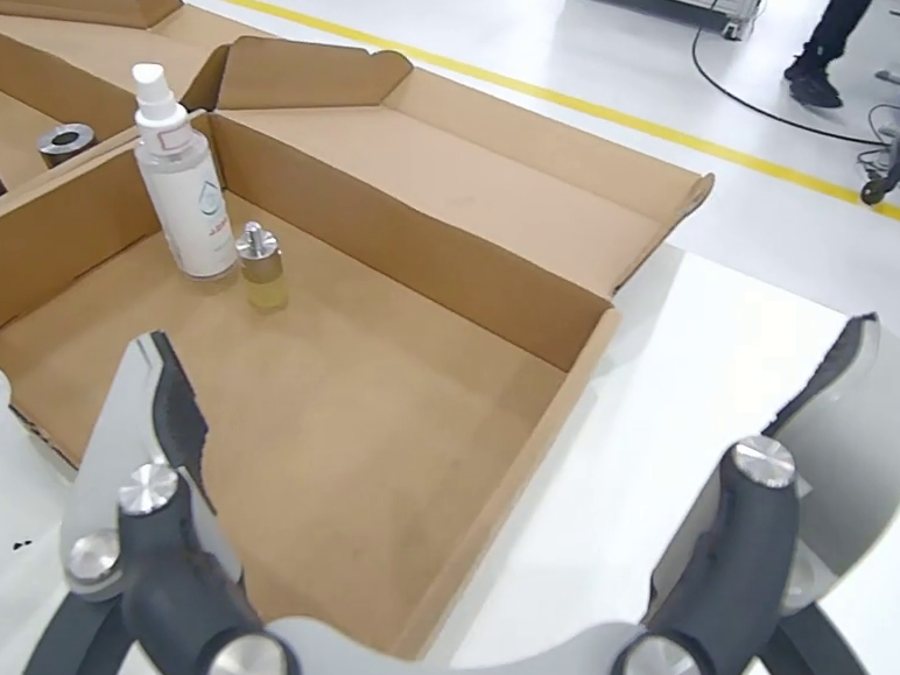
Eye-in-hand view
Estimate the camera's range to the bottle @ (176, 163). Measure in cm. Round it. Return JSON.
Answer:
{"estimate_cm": 32}
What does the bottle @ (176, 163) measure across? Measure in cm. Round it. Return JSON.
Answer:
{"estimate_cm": 4}
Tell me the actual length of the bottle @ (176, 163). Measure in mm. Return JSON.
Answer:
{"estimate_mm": 140}
